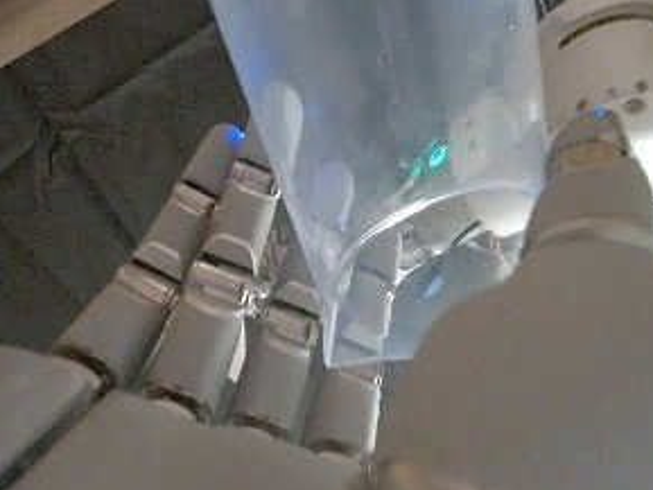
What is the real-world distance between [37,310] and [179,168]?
0.769 ft

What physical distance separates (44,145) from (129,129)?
9.7 centimetres

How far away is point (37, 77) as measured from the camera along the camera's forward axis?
0.556 metres

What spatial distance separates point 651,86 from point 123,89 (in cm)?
54.5

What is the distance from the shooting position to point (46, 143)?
0.564 metres

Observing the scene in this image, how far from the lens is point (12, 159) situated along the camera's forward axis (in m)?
0.546

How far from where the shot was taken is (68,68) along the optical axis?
1.883 ft

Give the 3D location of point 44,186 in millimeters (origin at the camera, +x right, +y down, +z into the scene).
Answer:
(-323, -60, 563)

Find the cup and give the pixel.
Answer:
(389, 91)

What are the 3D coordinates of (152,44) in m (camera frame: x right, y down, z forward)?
(-0.212, -0.219, 0.623)

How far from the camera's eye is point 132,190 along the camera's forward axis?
24.26 inches

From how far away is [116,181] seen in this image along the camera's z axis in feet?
1.984

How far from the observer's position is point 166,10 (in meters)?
0.632

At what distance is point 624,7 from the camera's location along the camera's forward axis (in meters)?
0.258
